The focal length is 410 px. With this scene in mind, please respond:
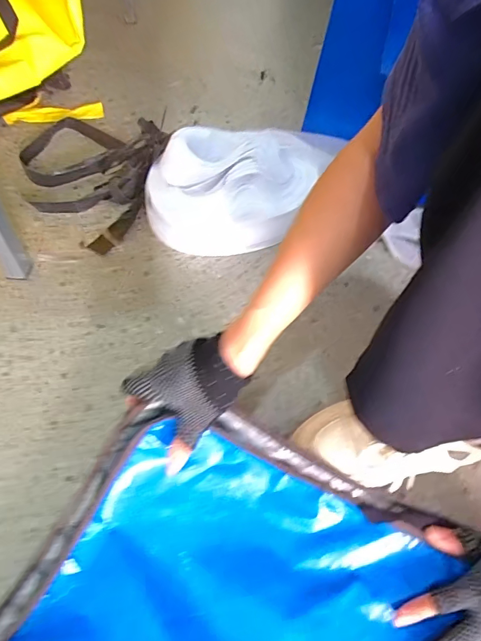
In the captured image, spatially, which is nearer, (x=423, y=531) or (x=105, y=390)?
(x=423, y=531)

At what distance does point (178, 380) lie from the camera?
0.374 metres

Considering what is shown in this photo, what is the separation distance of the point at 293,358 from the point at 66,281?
1.141 feet

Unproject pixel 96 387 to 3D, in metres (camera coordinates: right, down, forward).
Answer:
(-0.180, 0.084, 0.514)

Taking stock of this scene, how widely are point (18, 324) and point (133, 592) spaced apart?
1.208 ft

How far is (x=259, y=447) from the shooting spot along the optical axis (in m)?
0.420

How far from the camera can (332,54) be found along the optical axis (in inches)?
27.08

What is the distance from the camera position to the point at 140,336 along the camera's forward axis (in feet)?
1.822

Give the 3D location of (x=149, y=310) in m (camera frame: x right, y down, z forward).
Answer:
(-0.128, -0.014, 0.580)

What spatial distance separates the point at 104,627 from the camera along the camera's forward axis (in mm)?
355

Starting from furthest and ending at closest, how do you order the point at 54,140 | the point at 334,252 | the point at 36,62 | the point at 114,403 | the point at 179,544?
the point at 54,140 > the point at 36,62 > the point at 114,403 > the point at 179,544 > the point at 334,252

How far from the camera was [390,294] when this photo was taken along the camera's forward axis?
2.022ft

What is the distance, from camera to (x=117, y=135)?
0.796m

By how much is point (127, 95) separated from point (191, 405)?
28.35 inches

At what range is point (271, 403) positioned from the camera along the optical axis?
20.05 inches

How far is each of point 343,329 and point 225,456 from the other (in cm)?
25.7

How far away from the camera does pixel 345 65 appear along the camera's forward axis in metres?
0.708

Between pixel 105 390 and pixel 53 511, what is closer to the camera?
pixel 53 511

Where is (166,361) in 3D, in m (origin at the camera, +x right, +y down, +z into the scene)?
(-0.073, 0.041, 0.406)

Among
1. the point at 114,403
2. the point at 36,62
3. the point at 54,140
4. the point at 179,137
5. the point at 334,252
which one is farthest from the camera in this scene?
the point at 54,140

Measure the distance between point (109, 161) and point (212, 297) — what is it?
33.6 cm

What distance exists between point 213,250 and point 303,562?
0.429m

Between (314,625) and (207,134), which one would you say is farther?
(207,134)
